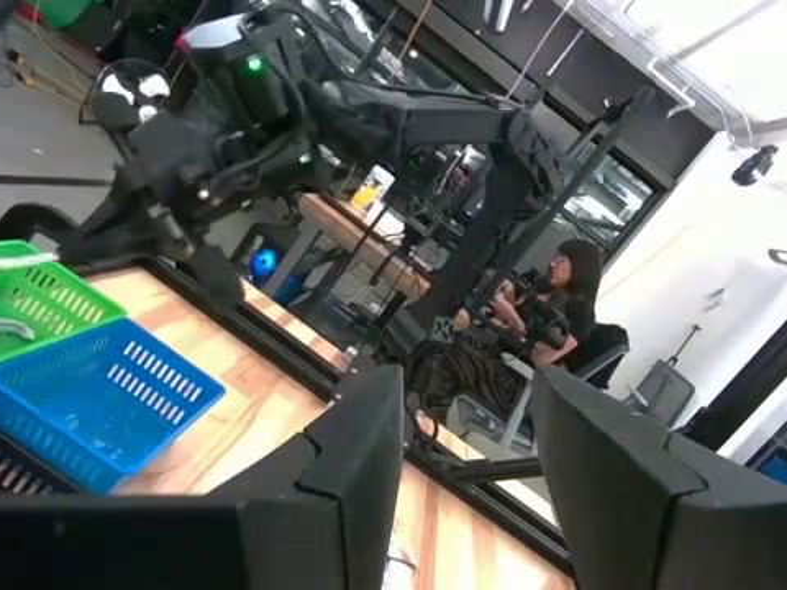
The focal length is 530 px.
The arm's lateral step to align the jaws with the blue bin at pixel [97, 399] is 0.284 m left.
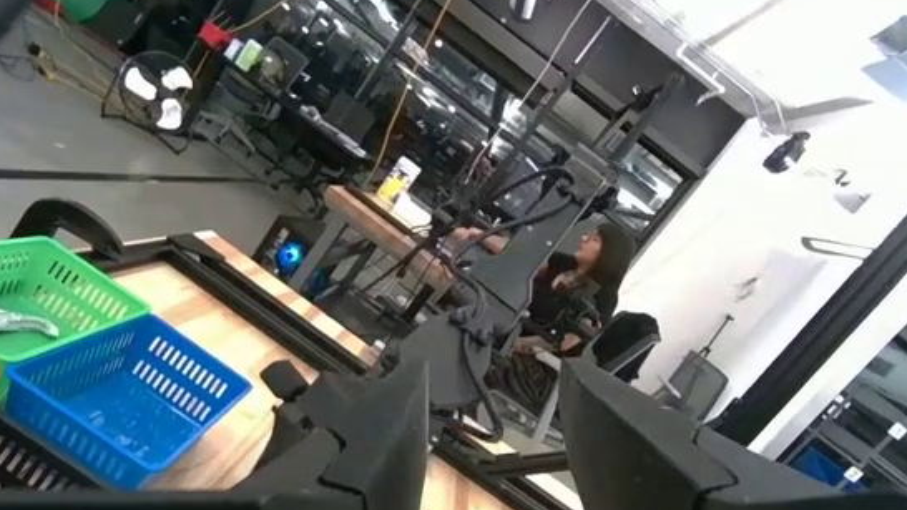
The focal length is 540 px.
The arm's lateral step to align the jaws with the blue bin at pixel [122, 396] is 0.283 m left.
